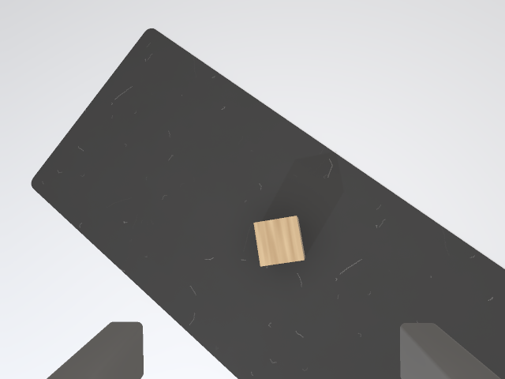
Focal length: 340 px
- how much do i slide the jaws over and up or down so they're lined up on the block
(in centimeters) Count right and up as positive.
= [1.1, 0.7]
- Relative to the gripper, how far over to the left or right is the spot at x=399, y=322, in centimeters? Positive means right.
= 12.7
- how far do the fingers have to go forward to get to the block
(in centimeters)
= 19.4
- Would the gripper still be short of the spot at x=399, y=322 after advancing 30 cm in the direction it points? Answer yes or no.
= no
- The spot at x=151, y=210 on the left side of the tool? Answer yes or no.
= yes
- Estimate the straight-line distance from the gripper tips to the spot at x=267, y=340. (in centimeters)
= 24.3
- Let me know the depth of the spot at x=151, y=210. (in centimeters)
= 38.8
